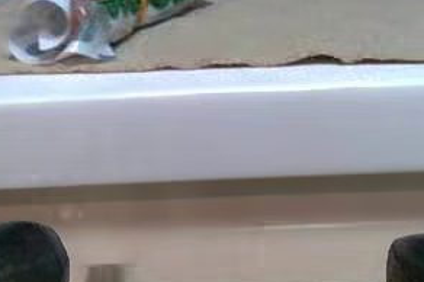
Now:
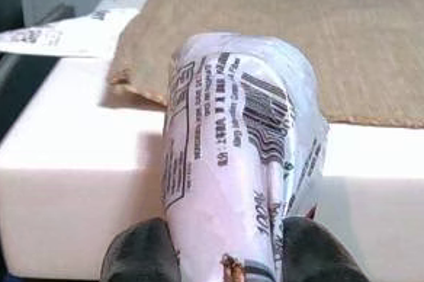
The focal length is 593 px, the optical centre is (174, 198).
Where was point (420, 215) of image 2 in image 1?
[121, 122]
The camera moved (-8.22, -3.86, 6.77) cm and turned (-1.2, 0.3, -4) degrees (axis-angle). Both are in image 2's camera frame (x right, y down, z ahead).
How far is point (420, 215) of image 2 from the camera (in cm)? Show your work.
In image 1: (121, 122)
Lens distortion: small
Corrected for the turn = (121, 122) rotated by (1.2, -0.3, 4) degrees = (124, 106)
Disparity in x = 124 - 420 = -296 px
Pixels from centre = 124 - 174 = -50 px
Depth = (focal length * move right - pixels from centre * move ahead) / disparity = (593 * (-8.22) - (-50) * 6.77) / (-296) = (-4874.46 - (-338.5)) / (-296) = -4535.96 / (-296) = 15.3 cm
